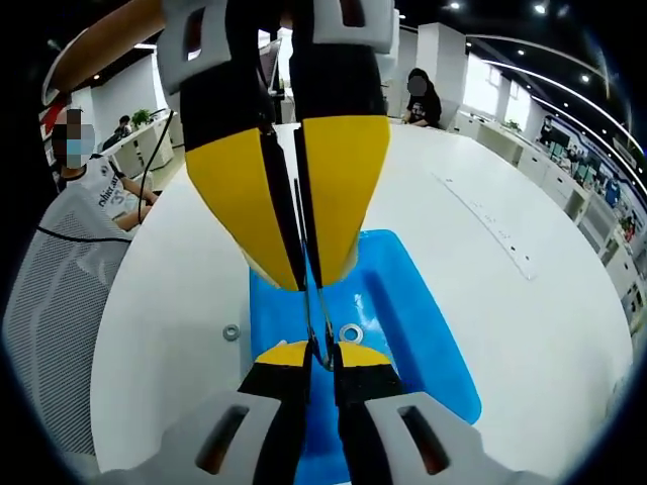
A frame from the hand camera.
**In this picture, how far from the camera is the point at (496, 270)? No need to be exact. Tell me briefly.**
21 centimetres.

**Tell me if the inner washer seen at (352, 333) is farther away than the point at (499, 262).**
no

**Let me know the depth of the point at (210, 254). No need to be exact. Tell me briefly.**
Approximately 23 centimetres.

**Compute the depth of the container seen at (414, 303) in camera coordinates. No need to be exact. Tell me briefly.**
Its depth is about 14 centimetres.

**For the log: distance between the inner washer seen at (352, 333) and the outer washer seen at (232, 333)? No need to be exact. Tell me briefly.**
roughly 10 centimetres

**How far does the point at (210, 254) sit from the container seen at (414, 303)? No need to be exact. Tell me briefly.**
I'd say 22 centimetres.

